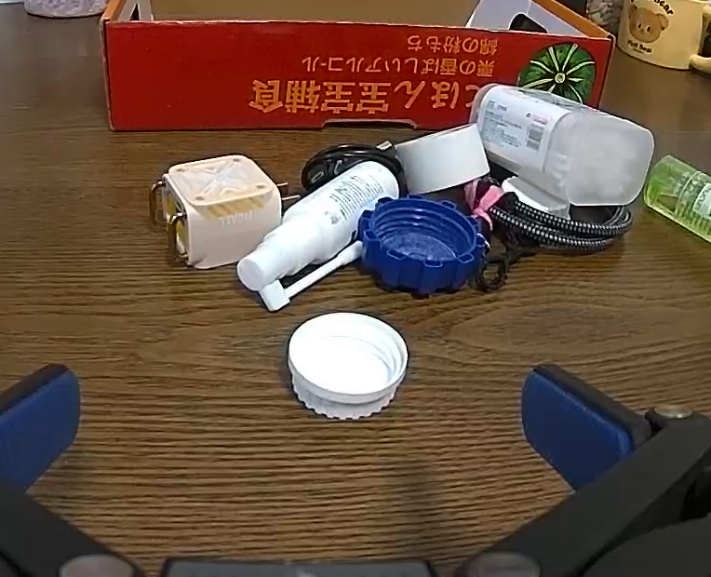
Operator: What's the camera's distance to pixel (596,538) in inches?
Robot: 2.7 in
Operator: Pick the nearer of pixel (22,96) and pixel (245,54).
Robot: pixel (245,54)
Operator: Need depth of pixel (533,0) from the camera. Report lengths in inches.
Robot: 20.6 in
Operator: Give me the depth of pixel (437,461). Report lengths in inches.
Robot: 8.7 in
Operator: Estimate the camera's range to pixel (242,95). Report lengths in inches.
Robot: 15.7 in
